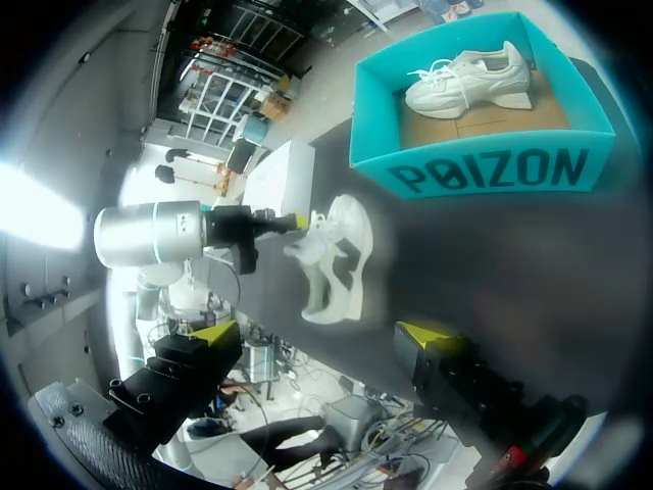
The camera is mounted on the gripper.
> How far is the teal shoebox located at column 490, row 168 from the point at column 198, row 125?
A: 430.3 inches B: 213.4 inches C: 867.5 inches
B
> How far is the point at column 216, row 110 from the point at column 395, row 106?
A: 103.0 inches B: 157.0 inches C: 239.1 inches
B
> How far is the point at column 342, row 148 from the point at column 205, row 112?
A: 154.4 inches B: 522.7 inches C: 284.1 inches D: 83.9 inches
A
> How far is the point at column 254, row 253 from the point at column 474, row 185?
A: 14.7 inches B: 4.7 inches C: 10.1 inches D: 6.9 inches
A
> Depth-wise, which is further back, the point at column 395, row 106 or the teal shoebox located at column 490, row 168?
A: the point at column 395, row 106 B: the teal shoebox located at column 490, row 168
A
